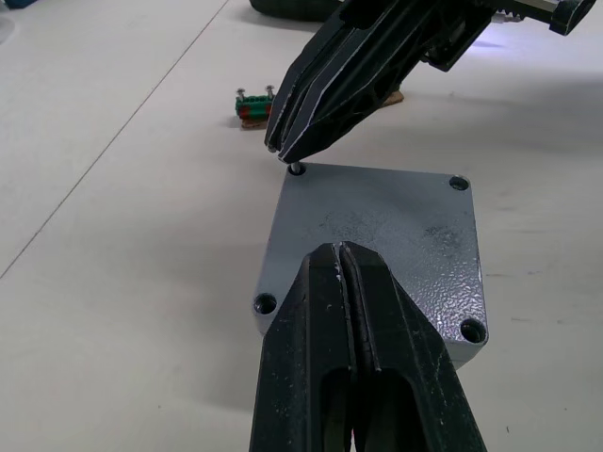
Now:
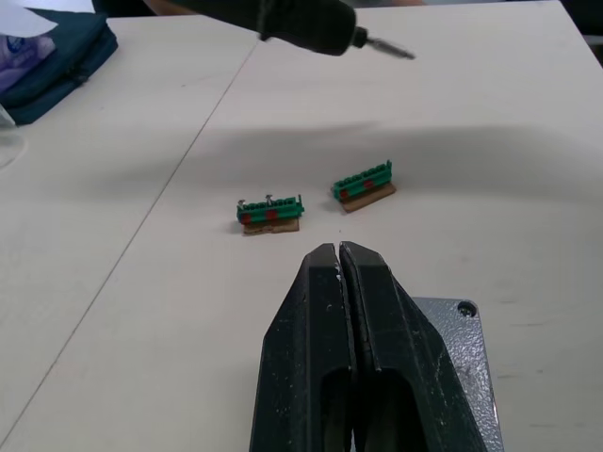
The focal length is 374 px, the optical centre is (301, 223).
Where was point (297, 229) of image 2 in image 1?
hidden
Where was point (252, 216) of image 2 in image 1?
[251, 109]
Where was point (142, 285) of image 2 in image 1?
[132, 169]
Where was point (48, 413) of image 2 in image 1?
[30, 277]
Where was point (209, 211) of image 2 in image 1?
[207, 105]
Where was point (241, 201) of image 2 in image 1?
[241, 91]
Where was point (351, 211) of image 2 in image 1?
hidden
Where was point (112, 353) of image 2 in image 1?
[97, 228]
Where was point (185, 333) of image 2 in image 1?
[172, 215]
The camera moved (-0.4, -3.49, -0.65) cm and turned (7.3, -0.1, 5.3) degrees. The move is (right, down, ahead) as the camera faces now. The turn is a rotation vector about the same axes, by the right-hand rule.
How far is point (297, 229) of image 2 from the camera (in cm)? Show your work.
Same point in image 1: hidden, so can't triangulate
Estimated depth ≈ 25.9 cm
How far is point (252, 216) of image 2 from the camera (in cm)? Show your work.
Same point in image 1: (251, 109)
Lens distortion: small
With the camera's turn undone = (251, 109) rotated by (-7.3, 0.1, -5.3) degrees = (245, 164)
Disparity in y = 164 − 216 = -52 px
Pixels from centre = 164 − 223 = -59 px
Depth = (focal length × move down − pixels from centre × move ahead) ÷ disparity = (374 × (-3.49) − (-59) × (-0.65)) ÷ (-52) = (-1305.26 − 38.35) ÷ (-52) = -1343.61 ÷ (-52) = 25.8 cm
